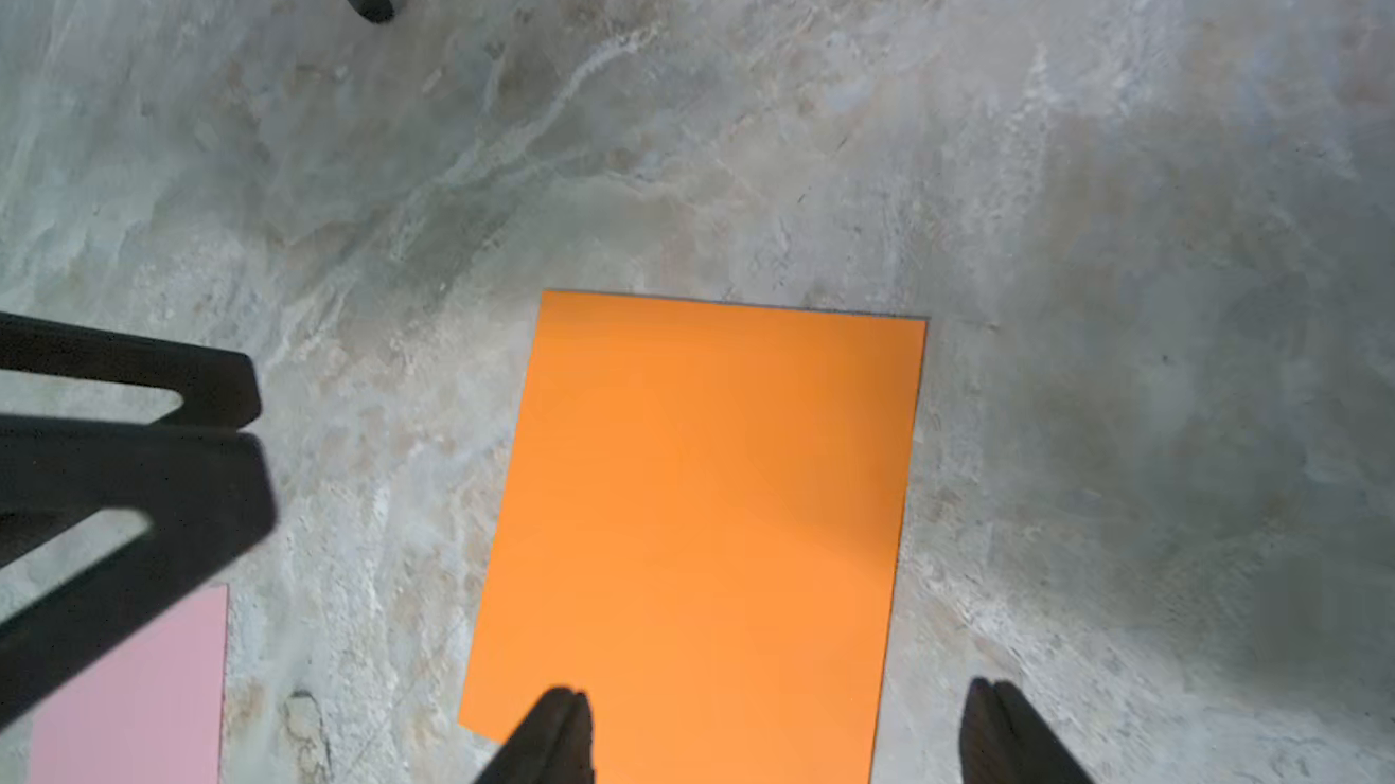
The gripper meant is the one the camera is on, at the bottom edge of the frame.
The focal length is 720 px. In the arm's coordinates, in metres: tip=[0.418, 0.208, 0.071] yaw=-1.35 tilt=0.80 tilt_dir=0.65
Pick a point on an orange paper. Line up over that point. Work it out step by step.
Orange paper: at (706, 485)
Where the gripper would land: (893, 660)
Offset right in the picture ≈ -0.046 m
Offset up in the picture ≈ 0.037 m
Picture right, in the arm's axes = (cos(yaw), sin(yaw)) = (cos(-1.35), sin(-1.35)) = (0.219, -0.976)
Picture up, in the arm's axes = (-sin(yaw), cos(yaw)) = (0.976, 0.219)
Move = offset right · picture right + offset up · picture up = -0.046 · (0.219, -0.976) + 0.037 · (0.976, 0.219) = (0.026, 0.053) m
Target = tip + move = (0.418, 0.208) + (0.026, 0.053) = (0.444, 0.261) m
Length of the move = √(0.026² + 0.053²) = 0.059 m
Lined up already (within 0.02 m)? 0.059 ≥ 0.02, so no
